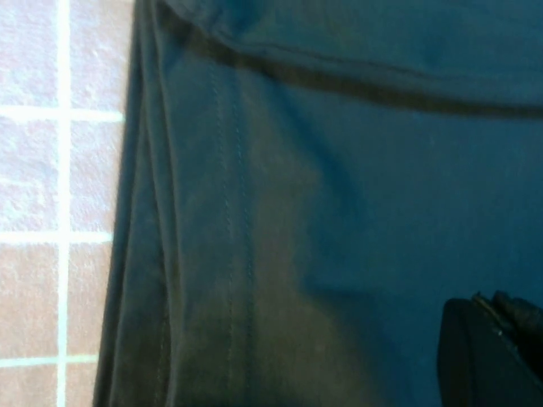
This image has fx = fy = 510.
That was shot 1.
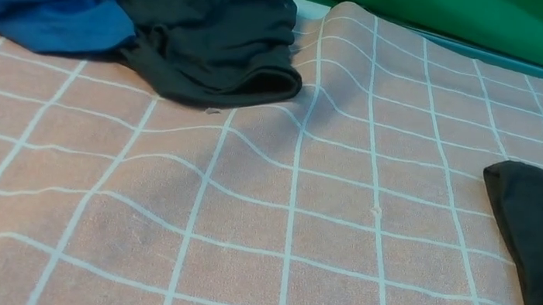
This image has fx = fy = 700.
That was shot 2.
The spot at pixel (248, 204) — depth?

The depth is 36.0 centimetres.

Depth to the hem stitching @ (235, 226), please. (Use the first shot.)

It's roughly 18.0 centimetres from the lens.

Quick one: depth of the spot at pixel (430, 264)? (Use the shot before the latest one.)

About 19.6 centimetres from the camera.

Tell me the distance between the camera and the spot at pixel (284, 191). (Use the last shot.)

I'd estimate 37.6 centimetres.

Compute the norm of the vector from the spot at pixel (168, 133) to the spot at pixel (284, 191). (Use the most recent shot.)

~7.4 centimetres

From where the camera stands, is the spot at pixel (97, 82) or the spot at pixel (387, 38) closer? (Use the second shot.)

Pretty sure it's the spot at pixel (97, 82).

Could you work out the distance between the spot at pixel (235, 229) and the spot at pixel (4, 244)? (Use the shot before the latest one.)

It comes to 7.4 centimetres.

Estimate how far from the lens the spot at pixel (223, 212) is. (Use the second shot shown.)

The depth is 34.9 centimetres.

